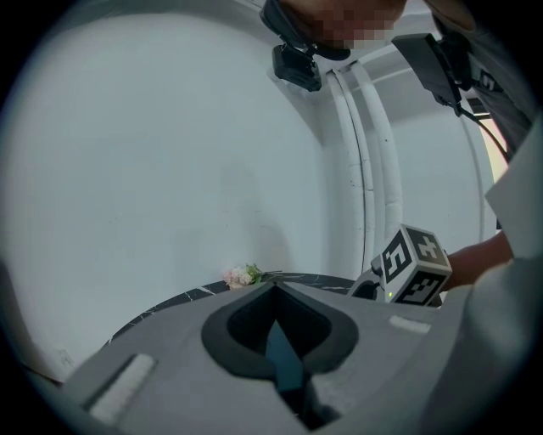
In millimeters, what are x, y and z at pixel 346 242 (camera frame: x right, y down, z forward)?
(543, 185, 843)

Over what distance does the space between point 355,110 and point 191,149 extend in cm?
88.2

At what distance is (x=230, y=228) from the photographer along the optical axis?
0.51m

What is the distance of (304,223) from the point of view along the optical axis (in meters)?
0.80

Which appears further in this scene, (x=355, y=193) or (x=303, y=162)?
(x=303, y=162)

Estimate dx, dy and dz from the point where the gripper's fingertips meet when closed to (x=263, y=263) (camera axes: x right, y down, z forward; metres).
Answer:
(-0.051, 0.177, 0.496)

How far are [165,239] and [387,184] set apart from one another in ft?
3.07

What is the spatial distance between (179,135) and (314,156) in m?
0.86

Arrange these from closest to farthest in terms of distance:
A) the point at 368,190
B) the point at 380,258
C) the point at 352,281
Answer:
1. the point at 380,258
2. the point at 352,281
3. the point at 368,190

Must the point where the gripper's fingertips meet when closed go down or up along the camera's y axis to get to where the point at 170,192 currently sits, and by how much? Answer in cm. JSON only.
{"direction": "up", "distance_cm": 14.1}

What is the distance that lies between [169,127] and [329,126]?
112.3 centimetres

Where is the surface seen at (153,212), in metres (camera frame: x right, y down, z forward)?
(-0.406, -0.015, 0.341)

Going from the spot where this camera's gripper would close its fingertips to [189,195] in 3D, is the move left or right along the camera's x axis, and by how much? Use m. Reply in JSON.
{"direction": "left", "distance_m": 0.312}

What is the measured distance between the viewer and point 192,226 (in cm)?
42.4

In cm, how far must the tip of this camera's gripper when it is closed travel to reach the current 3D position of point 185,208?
44.8

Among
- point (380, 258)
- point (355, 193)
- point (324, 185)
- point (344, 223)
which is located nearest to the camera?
point (380, 258)

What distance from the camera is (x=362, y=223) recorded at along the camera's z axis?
574mm

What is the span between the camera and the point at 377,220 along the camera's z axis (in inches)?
21.40

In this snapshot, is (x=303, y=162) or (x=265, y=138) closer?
(x=265, y=138)

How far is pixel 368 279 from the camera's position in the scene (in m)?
0.19

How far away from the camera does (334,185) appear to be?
2.991 ft

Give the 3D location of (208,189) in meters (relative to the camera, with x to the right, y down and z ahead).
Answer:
(-0.249, -0.107, 0.461)

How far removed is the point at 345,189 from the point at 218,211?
853 millimetres

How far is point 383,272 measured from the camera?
135 mm

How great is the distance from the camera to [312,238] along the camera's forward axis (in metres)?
0.86

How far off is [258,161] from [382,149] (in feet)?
2.03

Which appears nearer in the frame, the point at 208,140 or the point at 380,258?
the point at 380,258
